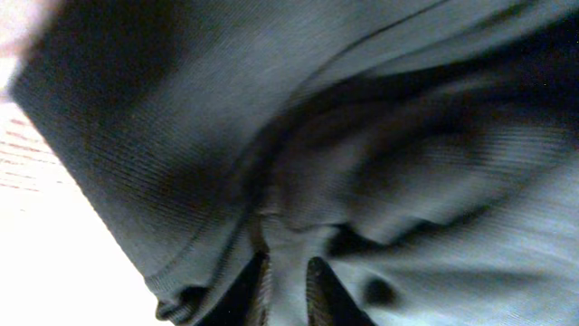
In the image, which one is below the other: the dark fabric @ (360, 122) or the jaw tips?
the jaw tips

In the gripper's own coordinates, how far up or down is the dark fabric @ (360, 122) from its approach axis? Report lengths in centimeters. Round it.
4cm up

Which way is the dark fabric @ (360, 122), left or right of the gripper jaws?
right

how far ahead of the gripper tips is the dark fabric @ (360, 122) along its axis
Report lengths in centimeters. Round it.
2cm

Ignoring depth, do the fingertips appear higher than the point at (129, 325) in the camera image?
yes

